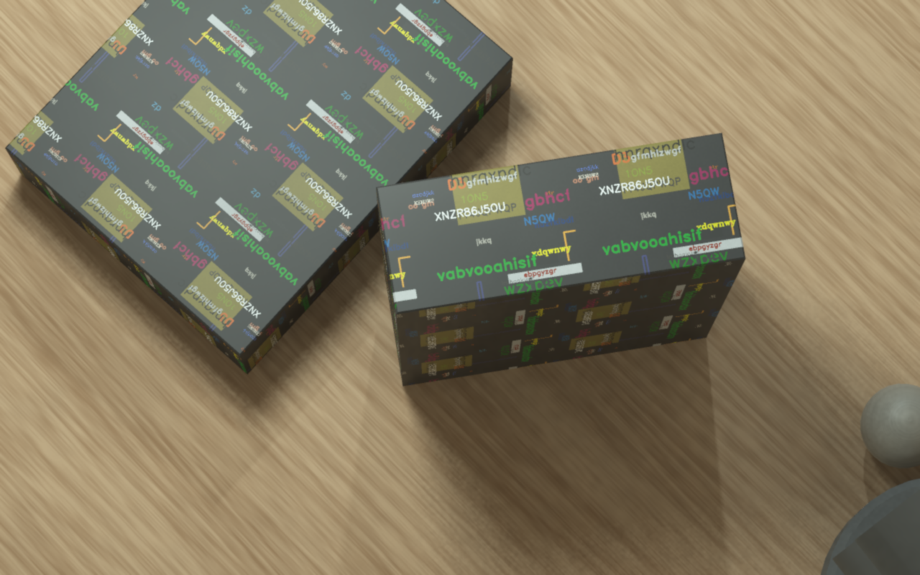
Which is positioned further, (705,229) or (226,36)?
(226,36)

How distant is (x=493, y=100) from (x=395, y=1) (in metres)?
0.08

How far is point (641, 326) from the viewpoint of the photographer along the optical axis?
1395 mm

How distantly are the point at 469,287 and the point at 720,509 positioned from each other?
0.809 feet

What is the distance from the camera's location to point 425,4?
143.7 cm

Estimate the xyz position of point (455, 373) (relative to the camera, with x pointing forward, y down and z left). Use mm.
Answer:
(1440, 44, 2)

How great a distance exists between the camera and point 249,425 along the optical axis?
4.754ft

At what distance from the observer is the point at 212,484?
1443mm

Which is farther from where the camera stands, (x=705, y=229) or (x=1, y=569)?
(x=1, y=569)

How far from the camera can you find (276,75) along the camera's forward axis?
1.43 m

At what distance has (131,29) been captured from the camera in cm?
143.3

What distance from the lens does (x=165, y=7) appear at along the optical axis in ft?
4.71

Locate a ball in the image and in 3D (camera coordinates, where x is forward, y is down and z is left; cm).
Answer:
[893, 425], at (140.9, 6.9, -21.6)

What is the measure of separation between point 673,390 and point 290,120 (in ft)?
0.79

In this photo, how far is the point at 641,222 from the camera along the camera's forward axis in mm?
1271

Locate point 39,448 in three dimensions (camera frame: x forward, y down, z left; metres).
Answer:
(1.446, 0.083, 0.215)

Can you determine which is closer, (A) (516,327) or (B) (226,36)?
(A) (516,327)

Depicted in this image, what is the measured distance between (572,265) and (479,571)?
0.23m
